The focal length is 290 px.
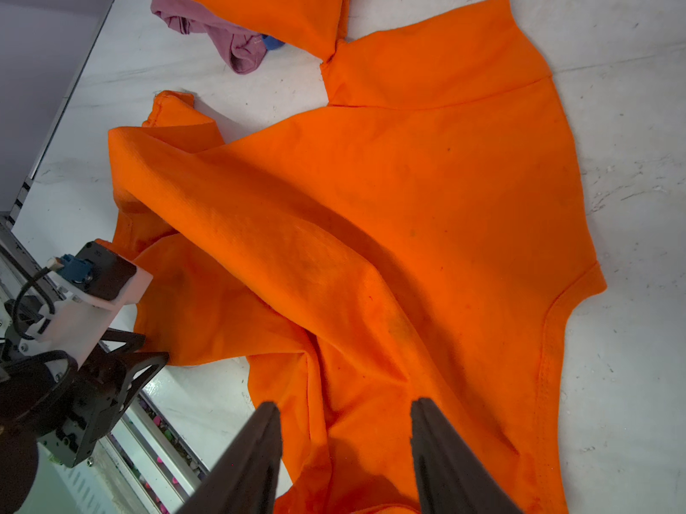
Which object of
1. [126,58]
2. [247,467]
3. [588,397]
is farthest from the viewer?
[126,58]

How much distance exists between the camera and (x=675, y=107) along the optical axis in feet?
0.640

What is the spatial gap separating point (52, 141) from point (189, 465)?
0.474 m

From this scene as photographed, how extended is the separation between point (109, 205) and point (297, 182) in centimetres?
27.6

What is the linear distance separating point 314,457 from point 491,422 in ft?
0.469

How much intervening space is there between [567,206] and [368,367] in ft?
0.603

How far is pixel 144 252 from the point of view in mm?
287

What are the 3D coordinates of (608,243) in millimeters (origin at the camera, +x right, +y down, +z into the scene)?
(186, -9, 202)

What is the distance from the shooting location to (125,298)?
0.777ft

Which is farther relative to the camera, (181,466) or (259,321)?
(181,466)

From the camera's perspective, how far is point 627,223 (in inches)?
7.85

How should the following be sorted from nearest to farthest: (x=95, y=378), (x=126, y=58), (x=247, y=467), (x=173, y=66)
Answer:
(x=247, y=467)
(x=95, y=378)
(x=173, y=66)
(x=126, y=58)

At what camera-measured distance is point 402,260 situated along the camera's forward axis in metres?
0.243

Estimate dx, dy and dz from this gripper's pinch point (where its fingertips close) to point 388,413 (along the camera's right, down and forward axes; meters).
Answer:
(0.036, 0.070, 0.140)

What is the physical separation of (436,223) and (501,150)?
0.072 metres

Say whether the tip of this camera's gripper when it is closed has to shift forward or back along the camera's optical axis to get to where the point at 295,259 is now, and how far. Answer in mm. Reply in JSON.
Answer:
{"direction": "forward", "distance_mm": 119}

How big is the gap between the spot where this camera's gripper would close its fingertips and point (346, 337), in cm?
12.2

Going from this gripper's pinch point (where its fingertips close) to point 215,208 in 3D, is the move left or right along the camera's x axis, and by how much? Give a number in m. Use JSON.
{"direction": "left", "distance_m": 0.094}

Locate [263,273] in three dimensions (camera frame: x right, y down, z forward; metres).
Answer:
(-0.057, 0.010, 0.207)

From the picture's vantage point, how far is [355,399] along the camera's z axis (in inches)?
9.65

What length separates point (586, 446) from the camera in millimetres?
197

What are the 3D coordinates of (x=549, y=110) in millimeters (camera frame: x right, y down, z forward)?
(157, -104, 216)

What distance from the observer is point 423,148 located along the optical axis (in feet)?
0.808

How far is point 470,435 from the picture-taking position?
208 millimetres

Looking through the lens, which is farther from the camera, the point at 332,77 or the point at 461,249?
the point at 332,77

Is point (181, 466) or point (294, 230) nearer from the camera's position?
point (294, 230)

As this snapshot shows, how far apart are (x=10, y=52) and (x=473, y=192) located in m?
0.649
